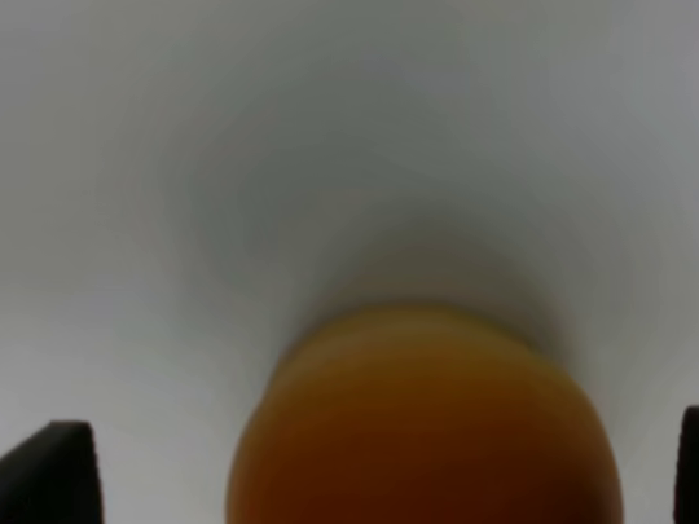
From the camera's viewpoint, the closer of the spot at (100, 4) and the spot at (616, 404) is the spot at (100, 4).
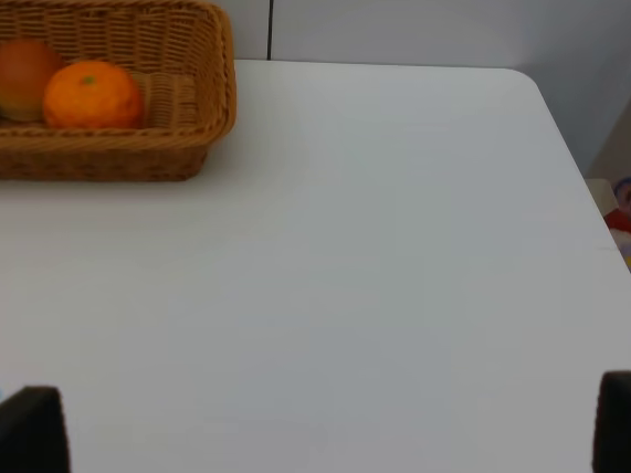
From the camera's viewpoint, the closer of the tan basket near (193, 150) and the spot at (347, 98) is the tan basket near (193, 150).
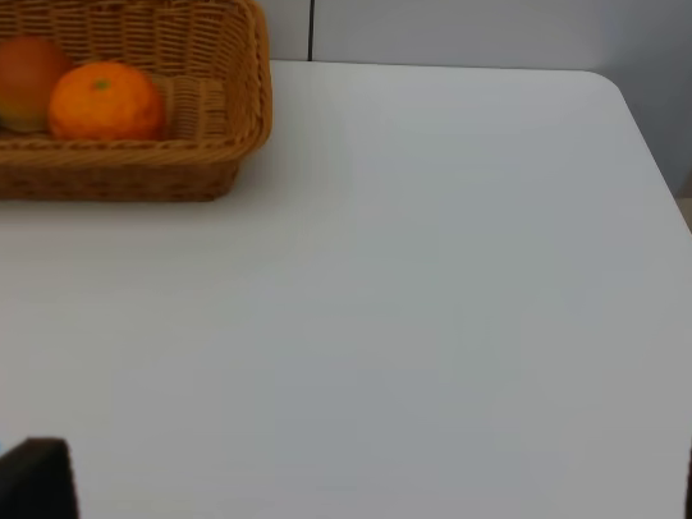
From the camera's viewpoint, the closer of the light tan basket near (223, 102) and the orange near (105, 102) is the orange.
